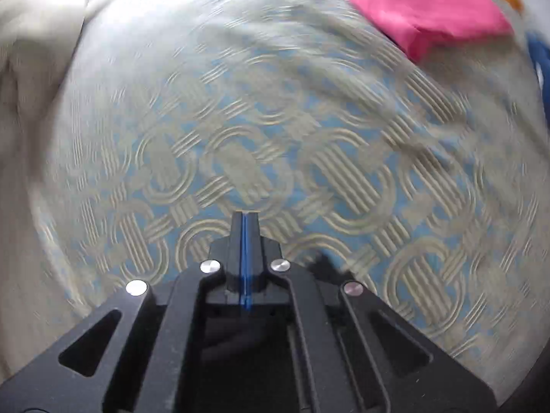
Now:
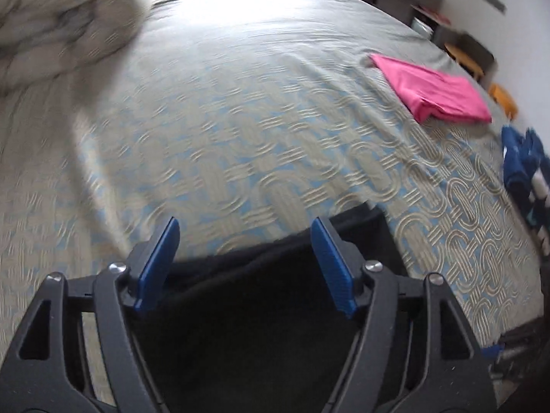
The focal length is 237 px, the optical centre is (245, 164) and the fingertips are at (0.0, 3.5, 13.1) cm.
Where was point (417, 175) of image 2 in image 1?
[425, 163]
